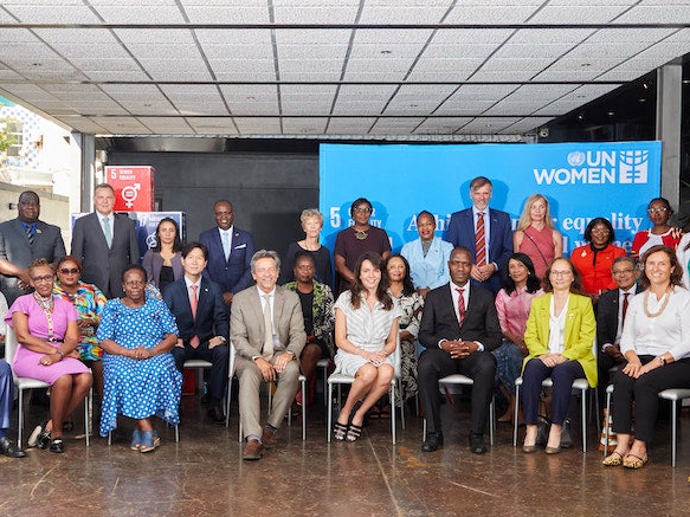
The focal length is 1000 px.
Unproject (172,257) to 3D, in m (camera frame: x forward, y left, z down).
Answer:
(7.99, 1.39, -0.01)

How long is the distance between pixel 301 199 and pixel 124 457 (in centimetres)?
1154

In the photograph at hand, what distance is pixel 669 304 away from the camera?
5813mm

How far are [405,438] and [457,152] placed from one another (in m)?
3.01

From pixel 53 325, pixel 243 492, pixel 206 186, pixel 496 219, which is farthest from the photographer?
pixel 206 186

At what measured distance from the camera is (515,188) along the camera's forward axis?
8.52m

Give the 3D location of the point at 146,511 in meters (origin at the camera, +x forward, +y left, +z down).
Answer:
(4.41, 0.88, 1.12)

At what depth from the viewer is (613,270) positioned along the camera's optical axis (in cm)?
629

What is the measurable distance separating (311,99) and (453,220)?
4182 mm

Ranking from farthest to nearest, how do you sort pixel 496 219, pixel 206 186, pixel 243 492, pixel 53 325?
pixel 206 186 > pixel 496 219 > pixel 53 325 > pixel 243 492

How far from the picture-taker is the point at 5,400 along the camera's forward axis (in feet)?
18.4

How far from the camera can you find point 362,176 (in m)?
8.50

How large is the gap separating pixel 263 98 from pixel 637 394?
685cm

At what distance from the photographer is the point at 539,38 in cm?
793

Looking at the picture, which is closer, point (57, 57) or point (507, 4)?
point (507, 4)

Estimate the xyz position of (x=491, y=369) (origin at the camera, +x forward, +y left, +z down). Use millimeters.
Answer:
(6073, -867, 661)

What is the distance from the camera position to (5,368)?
558 cm

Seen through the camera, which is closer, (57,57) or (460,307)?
(460,307)

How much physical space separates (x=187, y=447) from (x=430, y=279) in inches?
100

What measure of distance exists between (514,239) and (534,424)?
84.2 inches

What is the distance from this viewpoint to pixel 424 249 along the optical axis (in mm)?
7763

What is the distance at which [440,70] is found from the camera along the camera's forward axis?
9452 millimetres

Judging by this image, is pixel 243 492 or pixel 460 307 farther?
pixel 460 307
